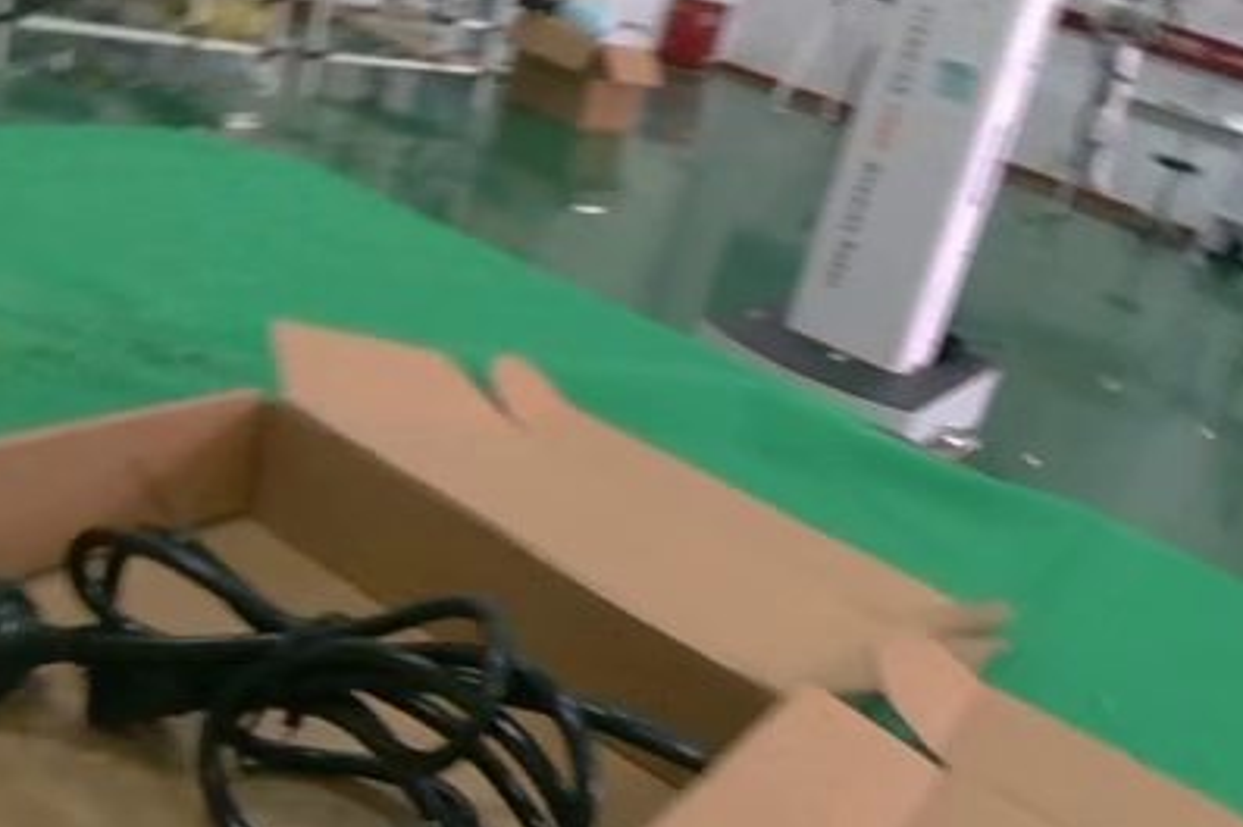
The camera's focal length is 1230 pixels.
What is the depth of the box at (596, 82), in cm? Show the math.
True size ~ 58.7 cm
Edges: (519, 60), (645, 96)
Size in the image = sqrt((645 - 519)**2 + (96 - 60)**2) = 131 px
Distance from the camera = focal length * true size / size in the image = 1230 * 58.7 / 131 = 551.2 cm
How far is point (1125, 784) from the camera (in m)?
0.388
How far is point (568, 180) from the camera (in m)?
4.418
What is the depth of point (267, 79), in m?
4.510
